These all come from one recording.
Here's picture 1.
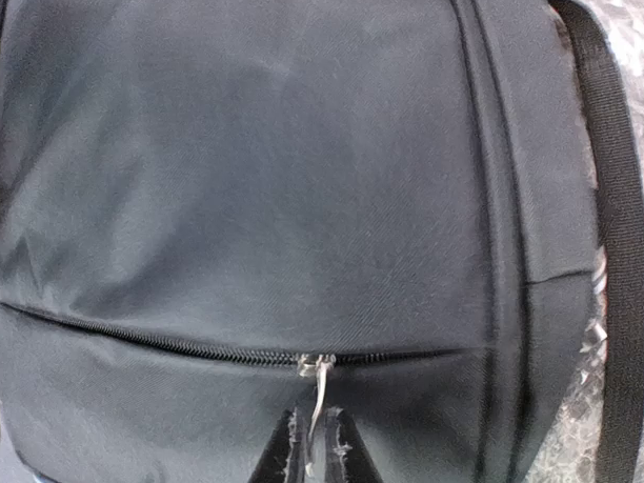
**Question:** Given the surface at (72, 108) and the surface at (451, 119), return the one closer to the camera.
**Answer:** The surface at (451, 119).

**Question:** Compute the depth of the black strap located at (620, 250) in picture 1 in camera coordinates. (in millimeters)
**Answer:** 130 mm.

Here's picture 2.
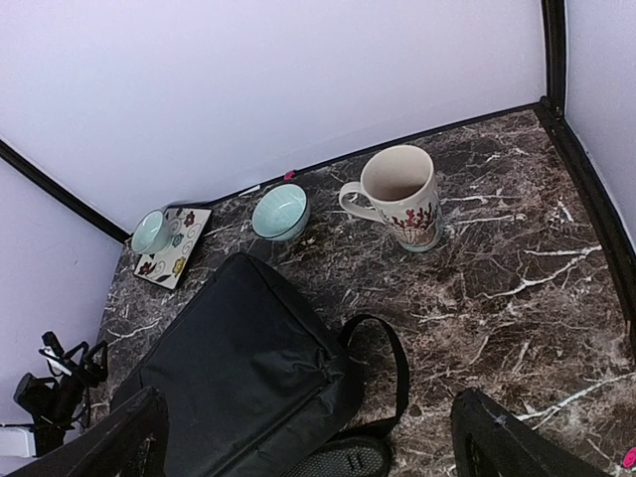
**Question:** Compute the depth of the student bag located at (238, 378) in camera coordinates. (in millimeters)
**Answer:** 388 mm.

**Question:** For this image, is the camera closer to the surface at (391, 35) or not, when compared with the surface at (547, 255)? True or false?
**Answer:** False.

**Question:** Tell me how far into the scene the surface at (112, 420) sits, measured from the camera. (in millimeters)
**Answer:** 70 mm.

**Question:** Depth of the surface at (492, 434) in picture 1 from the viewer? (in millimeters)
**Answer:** 126 mm.

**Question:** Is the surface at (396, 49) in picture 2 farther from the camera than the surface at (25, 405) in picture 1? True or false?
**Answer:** True.

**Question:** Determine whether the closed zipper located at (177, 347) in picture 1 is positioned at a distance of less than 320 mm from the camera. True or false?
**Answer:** True.

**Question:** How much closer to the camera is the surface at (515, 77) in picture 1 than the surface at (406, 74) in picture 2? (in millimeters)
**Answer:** 398 mm.

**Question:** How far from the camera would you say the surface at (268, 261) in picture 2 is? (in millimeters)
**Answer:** 618 mm.

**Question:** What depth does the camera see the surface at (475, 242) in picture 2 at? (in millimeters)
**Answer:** 449 mm.

